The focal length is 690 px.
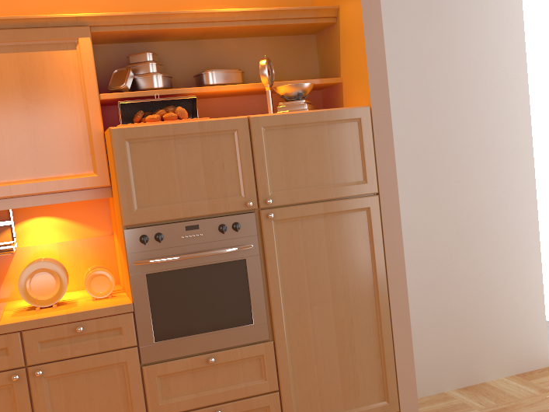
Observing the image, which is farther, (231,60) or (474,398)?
(474,398)

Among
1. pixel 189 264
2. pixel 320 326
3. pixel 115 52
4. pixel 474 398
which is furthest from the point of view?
pixel 474 398

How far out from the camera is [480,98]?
411cm

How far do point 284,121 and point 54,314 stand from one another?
1.29 meters

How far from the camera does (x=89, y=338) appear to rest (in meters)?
2.89

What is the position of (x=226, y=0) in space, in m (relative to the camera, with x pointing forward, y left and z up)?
(3.63, 0.25, 1.07)

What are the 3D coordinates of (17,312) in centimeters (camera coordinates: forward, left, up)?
(303, 112, -46)

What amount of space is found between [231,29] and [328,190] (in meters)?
0.95

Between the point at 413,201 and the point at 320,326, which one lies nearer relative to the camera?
the point at 320,326

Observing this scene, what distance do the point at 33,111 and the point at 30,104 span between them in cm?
3

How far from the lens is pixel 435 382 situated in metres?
4.07

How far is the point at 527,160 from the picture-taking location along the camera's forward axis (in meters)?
4.23

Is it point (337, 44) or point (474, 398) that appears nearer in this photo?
point (337, 44)

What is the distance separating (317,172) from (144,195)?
2.60 feet

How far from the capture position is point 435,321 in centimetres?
406

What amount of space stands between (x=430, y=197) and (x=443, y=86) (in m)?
0.65

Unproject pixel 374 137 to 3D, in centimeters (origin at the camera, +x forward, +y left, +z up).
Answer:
(325, -47, 32)

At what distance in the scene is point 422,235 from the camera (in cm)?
402

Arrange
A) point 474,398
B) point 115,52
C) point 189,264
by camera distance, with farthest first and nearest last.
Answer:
point 474,398 → point 115,52 → point 189,264

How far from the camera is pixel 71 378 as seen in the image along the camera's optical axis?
113 inches

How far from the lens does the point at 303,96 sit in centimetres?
325

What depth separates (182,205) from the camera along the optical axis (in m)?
2.99

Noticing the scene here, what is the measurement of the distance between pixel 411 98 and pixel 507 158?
0.74 metres
